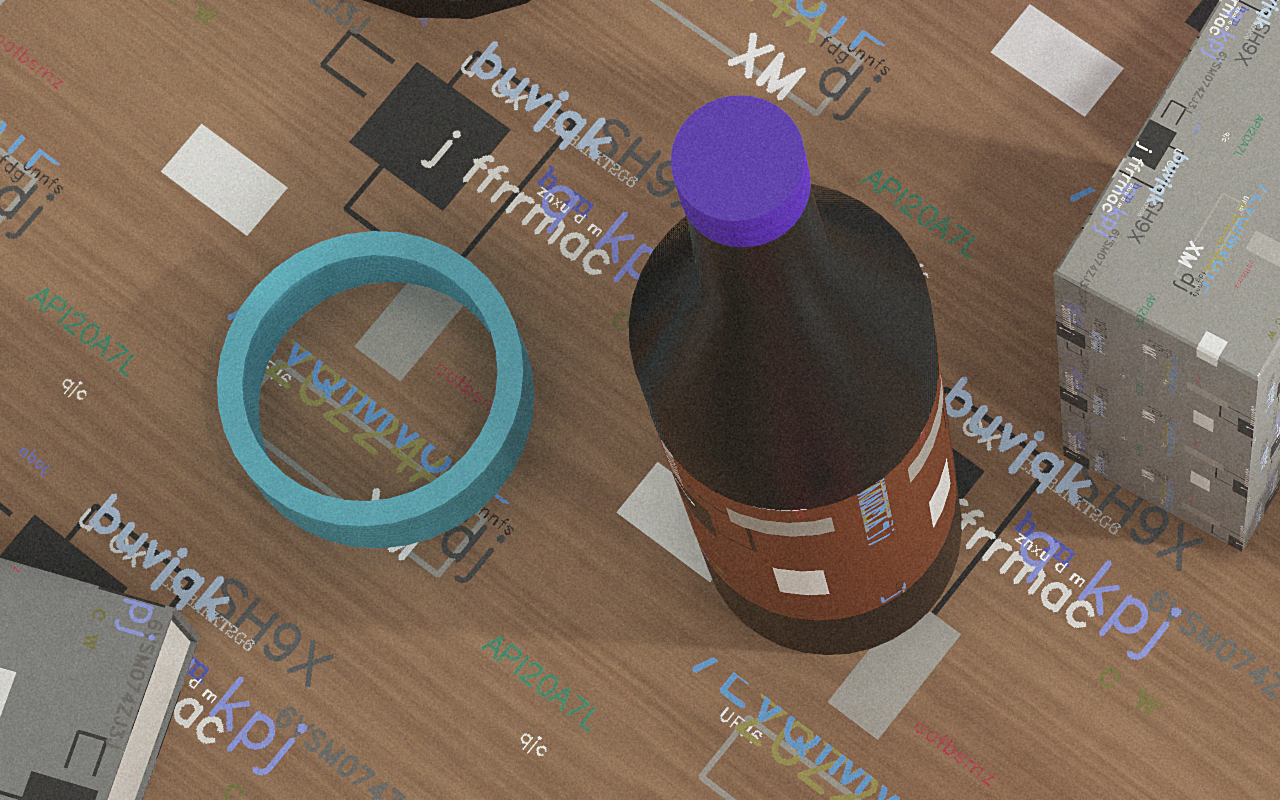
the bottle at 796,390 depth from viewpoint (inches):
39
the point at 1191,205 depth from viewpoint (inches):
41
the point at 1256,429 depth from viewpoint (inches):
42
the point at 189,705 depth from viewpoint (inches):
47
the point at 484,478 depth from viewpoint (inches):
47
